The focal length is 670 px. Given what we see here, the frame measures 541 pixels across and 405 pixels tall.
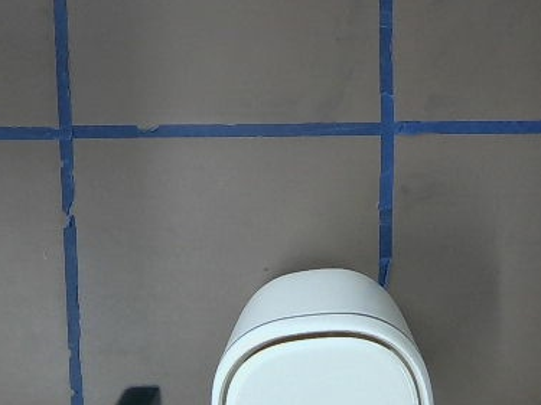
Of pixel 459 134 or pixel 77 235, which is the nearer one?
pixel 459 134

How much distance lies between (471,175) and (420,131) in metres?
0.05

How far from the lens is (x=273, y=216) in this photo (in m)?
0.52

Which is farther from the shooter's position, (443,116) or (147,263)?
(147,263)

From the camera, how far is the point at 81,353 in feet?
1.80

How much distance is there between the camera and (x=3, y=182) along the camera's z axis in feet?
1.71

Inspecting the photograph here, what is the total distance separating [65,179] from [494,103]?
12.97 inches

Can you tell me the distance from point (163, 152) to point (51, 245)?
0.12 meters

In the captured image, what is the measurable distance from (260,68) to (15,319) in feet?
0.90

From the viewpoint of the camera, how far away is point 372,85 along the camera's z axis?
1.608ft

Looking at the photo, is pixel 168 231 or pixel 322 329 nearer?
pixel 322 329

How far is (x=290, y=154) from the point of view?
19.90 inches

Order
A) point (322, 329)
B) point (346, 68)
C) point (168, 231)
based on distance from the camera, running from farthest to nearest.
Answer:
point (168, 231) → point (346, 68) → point (322, 329)

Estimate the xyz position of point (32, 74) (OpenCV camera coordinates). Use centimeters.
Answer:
(-17.6, -9.6, 50.3)

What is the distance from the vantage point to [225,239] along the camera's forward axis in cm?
52.2

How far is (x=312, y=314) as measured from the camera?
1.300ft

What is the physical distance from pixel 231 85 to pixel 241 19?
0.162 feet

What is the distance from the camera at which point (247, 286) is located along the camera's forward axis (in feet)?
1.73

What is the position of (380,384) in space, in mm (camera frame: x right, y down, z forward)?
(63, 104, 389)

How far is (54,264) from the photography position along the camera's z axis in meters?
0.53

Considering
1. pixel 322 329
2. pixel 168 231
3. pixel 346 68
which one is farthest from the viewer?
pixel 168 231

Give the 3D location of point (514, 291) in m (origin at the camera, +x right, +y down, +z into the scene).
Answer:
(0.190, 0.070, 0.516)

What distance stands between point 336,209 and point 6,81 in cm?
26.5
